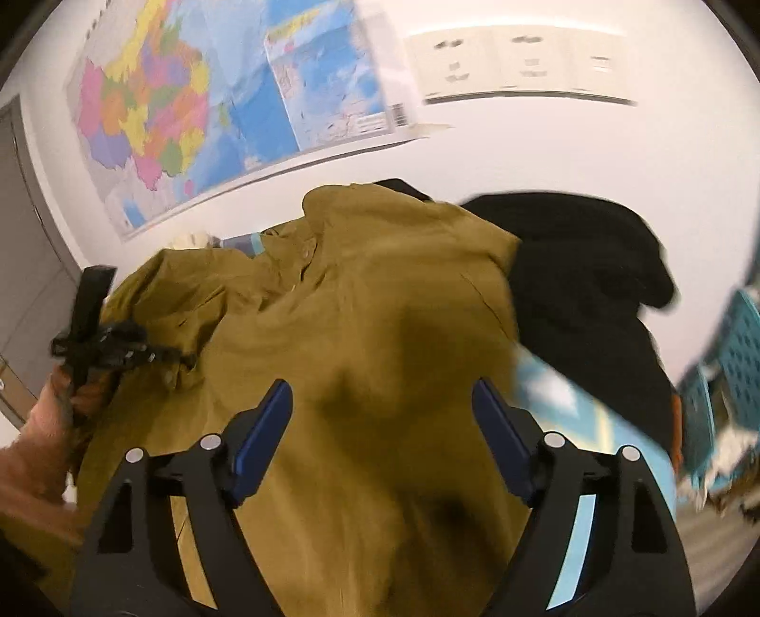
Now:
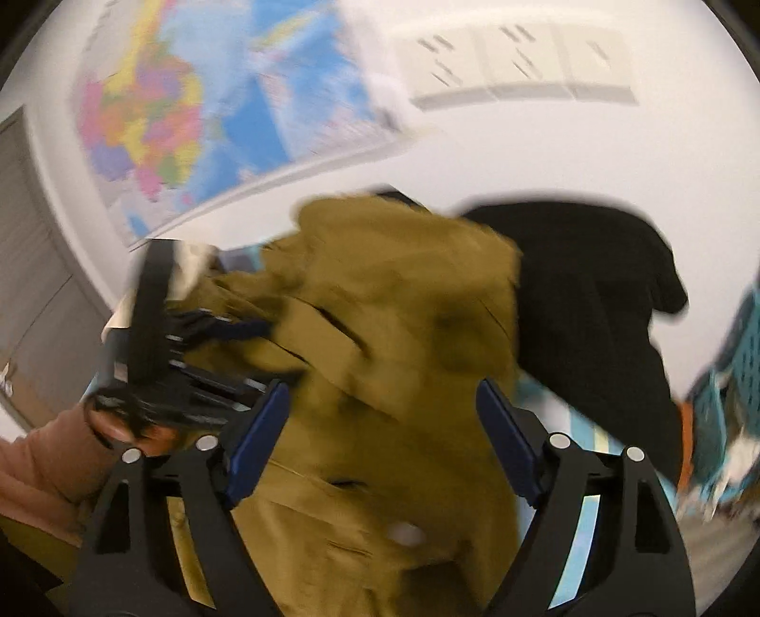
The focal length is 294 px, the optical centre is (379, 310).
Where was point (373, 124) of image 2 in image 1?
[383, 117]
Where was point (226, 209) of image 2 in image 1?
[229, 197]
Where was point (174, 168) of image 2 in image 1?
[176, 155]
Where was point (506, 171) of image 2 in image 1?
[509, 167]
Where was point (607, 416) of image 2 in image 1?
[604, 391]
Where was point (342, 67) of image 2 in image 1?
[354, 60]
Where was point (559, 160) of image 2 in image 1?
[558, 158]
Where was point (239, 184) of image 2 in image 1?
[244, 173]
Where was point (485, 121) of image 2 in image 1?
[491, 119]
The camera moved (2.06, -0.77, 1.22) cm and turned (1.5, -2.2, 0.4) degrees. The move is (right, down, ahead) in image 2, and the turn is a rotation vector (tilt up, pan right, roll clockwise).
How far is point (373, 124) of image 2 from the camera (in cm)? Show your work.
Match in image 1: (383, 117)
Lens distortion: too large to triangulate
Depth ≈ 28.0 cm
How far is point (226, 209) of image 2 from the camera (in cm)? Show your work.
Match in image 1: (229, 197)
Lens distortion: too large to triangulate
Depth ≈ 43.2 cm
